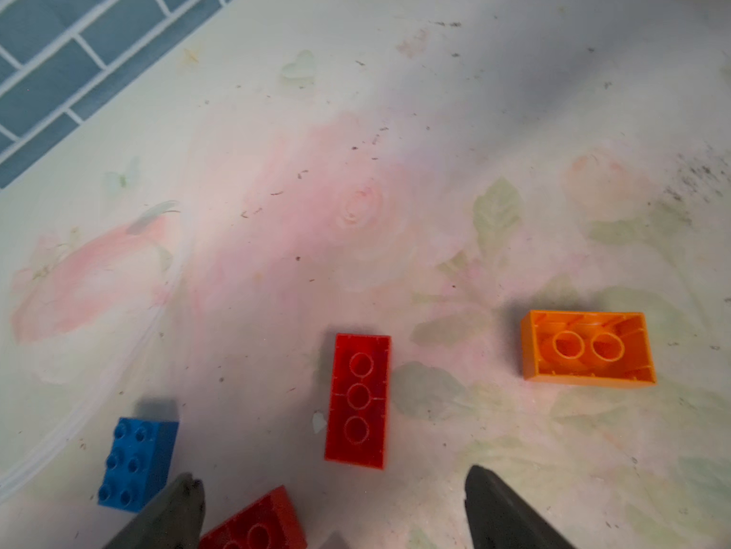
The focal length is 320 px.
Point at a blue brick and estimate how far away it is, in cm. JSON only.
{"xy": [139, 459], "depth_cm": 19.0}
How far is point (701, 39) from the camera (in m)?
0.209
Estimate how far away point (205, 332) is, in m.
0.231
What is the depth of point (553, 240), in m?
0.192
